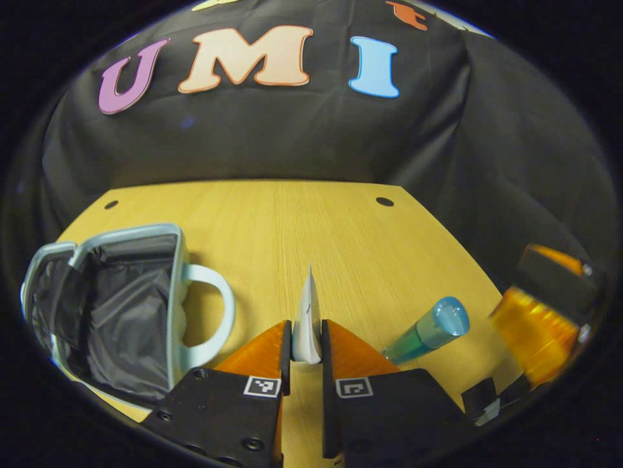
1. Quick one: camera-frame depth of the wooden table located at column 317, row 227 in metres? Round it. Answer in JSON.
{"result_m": 0.42}
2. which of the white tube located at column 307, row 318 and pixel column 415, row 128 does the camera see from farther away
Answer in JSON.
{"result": "pixel column 415, row 128"}
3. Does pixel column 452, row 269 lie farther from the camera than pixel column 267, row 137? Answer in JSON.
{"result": false}
